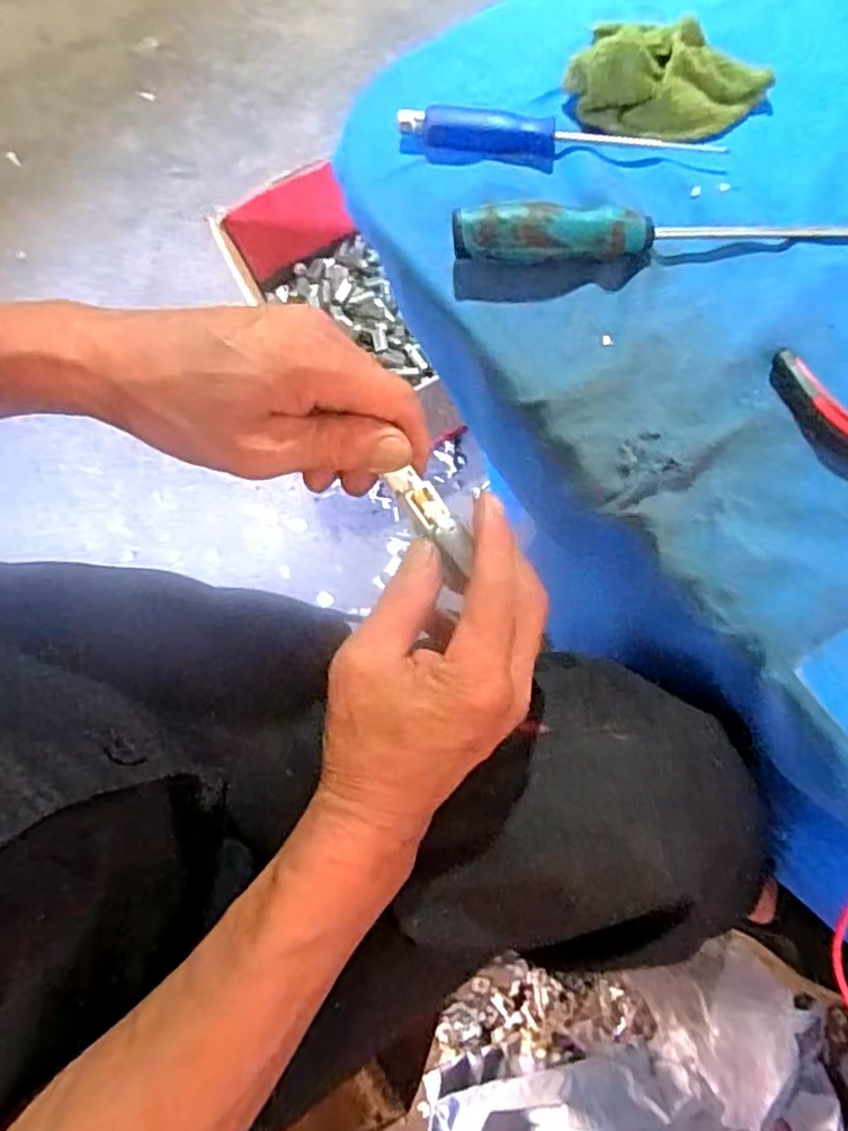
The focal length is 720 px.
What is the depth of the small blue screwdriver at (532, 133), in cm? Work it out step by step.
Opposite edges: (397, 123), (725, 152)
Real size parallel to the image plane ≈ 19.3 cm
Apparent size = √((725 − 397)² + (152 − 123)²) = 329 px
Depth = focal length × real size ÷ apparent size = 720 × 19.3 ÷ 329 = 42.2 cm
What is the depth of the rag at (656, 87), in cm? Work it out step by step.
Opposite edges: (562, 80), (774, 80)
Real size parallel to the image plane ≈ 12.5 cm
Apparent size = 774 − 562 = 212 px
Depth = focal length × real size ÷ apparent size = 720 × 12.5 ÷ 212 = 42.5 cm
